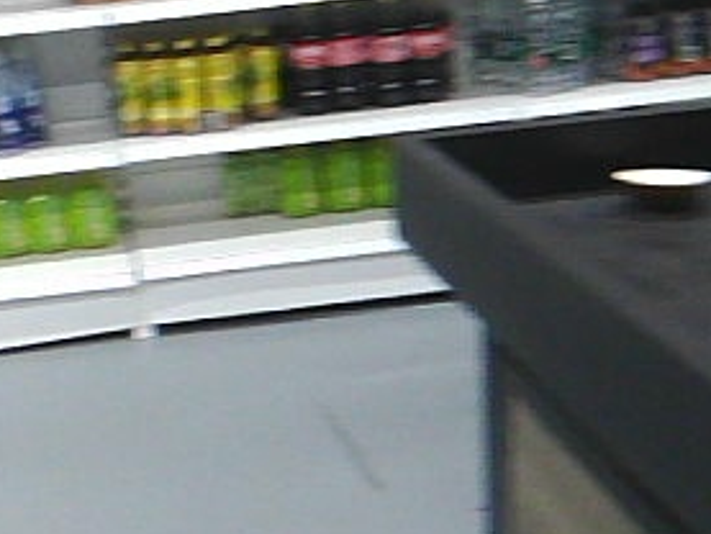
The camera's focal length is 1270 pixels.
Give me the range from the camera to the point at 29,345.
281 centimeters

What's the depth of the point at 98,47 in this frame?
303 centimeters

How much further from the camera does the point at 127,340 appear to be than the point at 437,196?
171 centimeters

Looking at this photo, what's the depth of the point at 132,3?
280 centimeters

